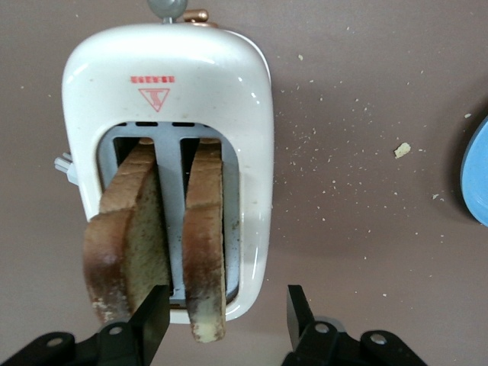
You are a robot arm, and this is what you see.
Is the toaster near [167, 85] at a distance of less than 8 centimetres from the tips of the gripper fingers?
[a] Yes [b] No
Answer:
[b] No
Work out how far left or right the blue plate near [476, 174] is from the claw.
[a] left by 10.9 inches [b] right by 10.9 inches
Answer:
[b] right by 10.9 inches
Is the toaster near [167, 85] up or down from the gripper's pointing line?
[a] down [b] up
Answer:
[b] up
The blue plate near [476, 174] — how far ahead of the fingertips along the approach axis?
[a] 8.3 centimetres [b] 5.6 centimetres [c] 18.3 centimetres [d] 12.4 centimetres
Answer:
[c] 18.3 centimetres
